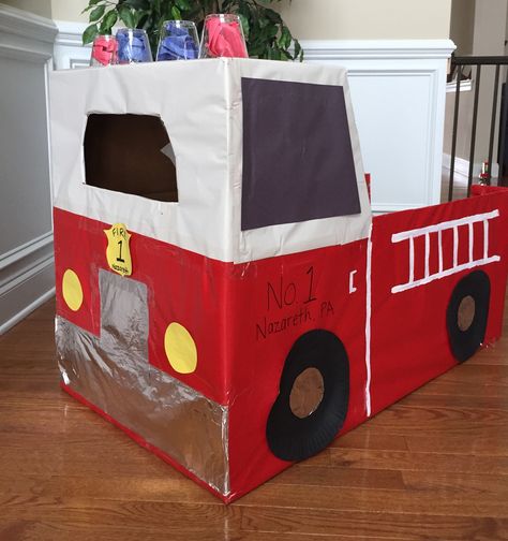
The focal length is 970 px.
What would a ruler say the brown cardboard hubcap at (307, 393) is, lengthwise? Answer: About 0.10 m
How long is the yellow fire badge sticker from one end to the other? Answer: About 0.10 m
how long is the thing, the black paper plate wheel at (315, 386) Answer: About 0.25 m
